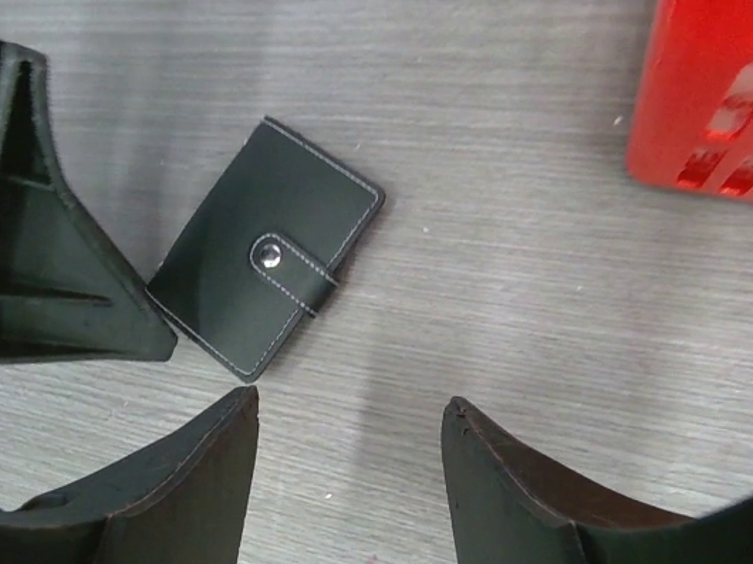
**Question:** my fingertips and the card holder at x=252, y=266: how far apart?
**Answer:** 4.7 in

